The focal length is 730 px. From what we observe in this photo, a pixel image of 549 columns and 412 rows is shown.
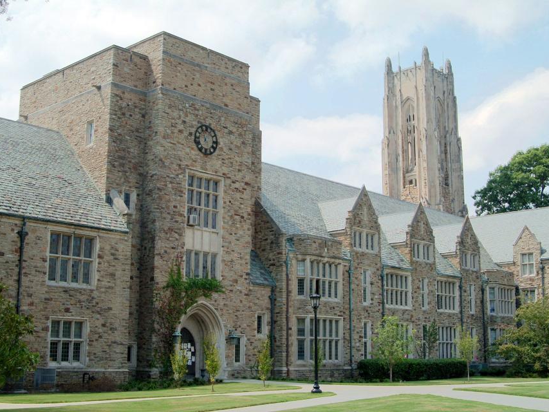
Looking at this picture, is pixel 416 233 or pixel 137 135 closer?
pixel 137 135

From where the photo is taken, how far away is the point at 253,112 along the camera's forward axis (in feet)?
140

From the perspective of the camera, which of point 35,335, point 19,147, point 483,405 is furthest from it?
point 19,147

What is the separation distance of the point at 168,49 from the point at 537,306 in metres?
28.4

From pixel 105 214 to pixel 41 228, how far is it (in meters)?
3.27

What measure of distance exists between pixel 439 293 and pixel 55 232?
28.2m

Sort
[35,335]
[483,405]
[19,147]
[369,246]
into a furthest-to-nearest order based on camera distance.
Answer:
[369,246], [19,147], [35,335], [483,405]

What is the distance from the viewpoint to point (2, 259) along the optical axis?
2580 centimetres

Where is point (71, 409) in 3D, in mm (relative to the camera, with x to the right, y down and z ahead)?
(-5219, 5228, 18760)

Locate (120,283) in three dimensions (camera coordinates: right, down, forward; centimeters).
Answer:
(-621, 313, 2939)

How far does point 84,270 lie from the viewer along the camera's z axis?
28564 mm

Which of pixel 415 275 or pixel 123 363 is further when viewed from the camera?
pixel 415 275

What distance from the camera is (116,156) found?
32.2m

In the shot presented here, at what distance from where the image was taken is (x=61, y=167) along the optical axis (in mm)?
31766

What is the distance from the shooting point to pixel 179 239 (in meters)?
32.3

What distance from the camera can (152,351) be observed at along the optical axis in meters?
30.7

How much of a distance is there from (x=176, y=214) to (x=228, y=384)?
7.76 meters

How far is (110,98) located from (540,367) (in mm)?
30718

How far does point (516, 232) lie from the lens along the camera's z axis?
58.1 m

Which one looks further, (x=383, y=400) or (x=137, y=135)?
(x=137, y=135)

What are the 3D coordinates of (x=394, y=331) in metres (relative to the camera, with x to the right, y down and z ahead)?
(6.36, 6.69, 38.43)

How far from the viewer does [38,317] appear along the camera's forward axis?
2654 centimetres

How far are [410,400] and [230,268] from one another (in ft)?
47.4
